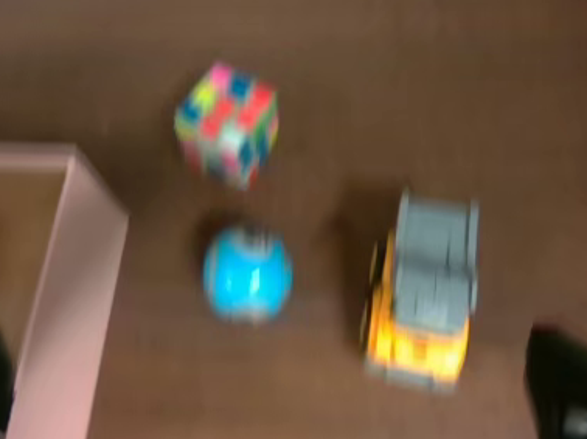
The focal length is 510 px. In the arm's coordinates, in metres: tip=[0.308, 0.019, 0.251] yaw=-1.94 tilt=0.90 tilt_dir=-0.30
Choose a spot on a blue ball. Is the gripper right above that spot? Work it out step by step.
Blue ball: at (247, 262)
Spot straight below the gripper: (288, 406)
Gap right in the picture ≈ -0.023 m
Gap up in the picture ≈ 0.078 m
Picture right, in the arm's axes = (cos(yaw), sin(yaw)) = (cos(-1.94), sin(-1.94)) = (-0.361, -0.933)
Picture up, in the arm's axes = (-sin(yaw), cos(yaw)) = (0.933, -0.361)
Move = gap right × picture right + gap up × picture up = -0.023 × (-0.361, -0.933) + 0.078 × (0.933, -0.361) = (0.081, -0.007) m
Target = tip + move = (0.308, 0.019) + (0.081, -0.007) = (0.389, 0.012) m
Distance to move = √(0.081² + (-0.007)²) = 0.081 m
Lined up (within 0.02 m)? 0.081 ≥ 0.02, so no
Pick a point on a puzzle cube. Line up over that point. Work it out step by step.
Puzzle cube: at (225, 123)
Spot straight below the gripper: (288, 406)
Gap right in the picture ≈ -0.039 m
Gap up in the picture ≈ 0.179 m
Picture right, in the arm's axes = (cos(yaw), sin(yaw)) = (cos(-1.94), sin(-1.94)) = (-0.361, -0.933)
Picture up, in the arm's axes = (-sin(yaw), cos(yaw)) = (0.933, -0.361)
Move = gap right × picture right + gap up × picture up = -0.039 × (-0.361, -0.933) + 0.179 × (0.933, -0.361) = (0.181, -0.028) m
Target = tip + move = (0.308, 0.019) + (0.181, -0.028) = (0.489, -0.009) m
Distance to move = √(0.181² + (-0.028)²) = 0.183 m
Lined up to begin with (within 0.02 m)? 0.183 ≥ 0.02, so no
